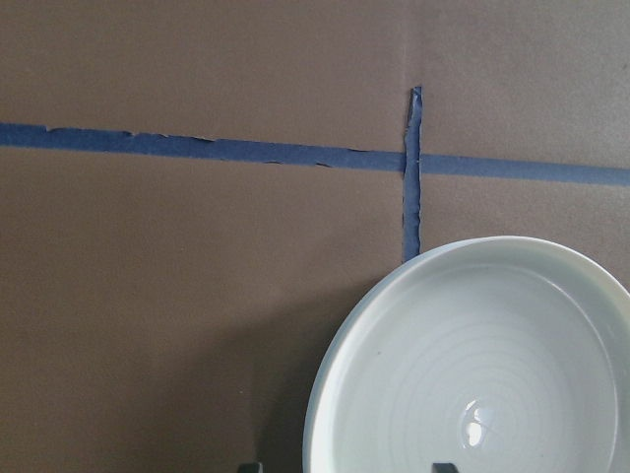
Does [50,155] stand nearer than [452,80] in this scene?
Yes

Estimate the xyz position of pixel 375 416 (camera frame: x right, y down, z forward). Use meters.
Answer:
(0.026, 0.074, 0.199)

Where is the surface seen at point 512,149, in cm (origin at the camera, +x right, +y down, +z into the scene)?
(10.1, -4.8, 23.7)

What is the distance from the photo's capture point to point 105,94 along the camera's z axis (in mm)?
196

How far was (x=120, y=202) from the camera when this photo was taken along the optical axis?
0.195 m

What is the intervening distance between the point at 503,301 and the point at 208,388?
0.137 m

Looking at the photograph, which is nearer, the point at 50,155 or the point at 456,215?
the point at 50,155

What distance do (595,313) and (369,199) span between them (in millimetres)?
119

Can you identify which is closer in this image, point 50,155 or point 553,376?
point 50,155

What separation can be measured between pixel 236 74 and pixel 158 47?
3.5 centimetres

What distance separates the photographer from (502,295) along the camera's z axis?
21.1 cm

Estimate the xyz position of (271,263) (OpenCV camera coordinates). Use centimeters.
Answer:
(-1.9, 0.9, 20.7)

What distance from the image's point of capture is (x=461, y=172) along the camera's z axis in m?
0.230

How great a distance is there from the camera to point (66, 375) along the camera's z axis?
0.188 metres

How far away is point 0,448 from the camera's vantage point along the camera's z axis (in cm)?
18.1

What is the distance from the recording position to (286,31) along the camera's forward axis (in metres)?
0.213

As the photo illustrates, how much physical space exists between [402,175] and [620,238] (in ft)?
0.422

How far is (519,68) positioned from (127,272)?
0.216 meters

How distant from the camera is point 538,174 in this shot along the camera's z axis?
240mm

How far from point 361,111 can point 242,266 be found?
0.301 feet

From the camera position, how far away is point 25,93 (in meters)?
0.190
